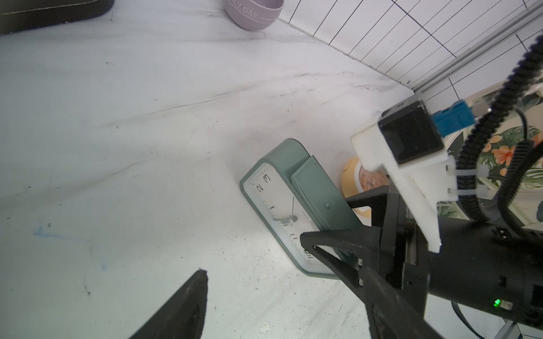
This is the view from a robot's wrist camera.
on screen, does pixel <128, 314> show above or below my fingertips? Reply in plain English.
In the picture, pixel <128, 314> is below the fingertips.
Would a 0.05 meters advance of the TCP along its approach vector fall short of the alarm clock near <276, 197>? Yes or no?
Yes.
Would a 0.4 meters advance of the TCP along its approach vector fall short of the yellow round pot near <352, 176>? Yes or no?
No.
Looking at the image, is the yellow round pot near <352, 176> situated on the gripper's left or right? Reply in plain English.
With the gripper as reference, the yellow round pot near <352, 176> sits to the right.
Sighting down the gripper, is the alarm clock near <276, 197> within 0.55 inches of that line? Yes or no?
No.
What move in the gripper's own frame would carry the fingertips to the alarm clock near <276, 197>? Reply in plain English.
Measured from the fingertips in the end effector's frame, the alarm clock near <276, 197> lies 0.005 meters to the left, 0.034 meters down and 0.116 meters forward.
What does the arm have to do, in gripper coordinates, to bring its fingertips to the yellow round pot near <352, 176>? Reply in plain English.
Measured from the fingertips in the gripper's frame, the yellow round pot near <352, 176> lies 0.120 meters to the right, 0.066 meters down and 0.221 meters forward.
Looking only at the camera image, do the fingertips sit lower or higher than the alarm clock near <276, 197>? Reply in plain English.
In the camera image, the fingertips appear lower than the alarm clock near <276, 197>.
